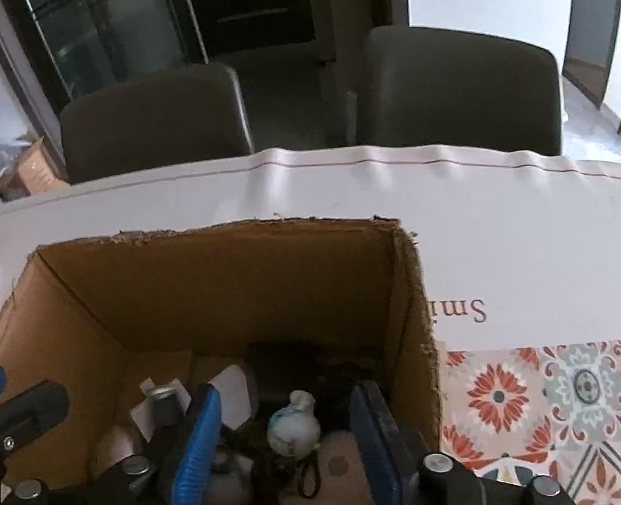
What's the difference between how far point (446, 315) is and how far point (96, 266) is from the camera? (in cm) Roughly is fine. Digits only.
Answer: 10
Which one is more in the foreground, point (116, 56) or point (218, 32)?
Answer: point (116, 56)
Need to know if point (421, 320) is further from the camera than point (137, 211).
Answer: nope
Please report the distance between the lens and point (389, 100). (in cm) Roughly is fine. Digits only.
Answer: 61
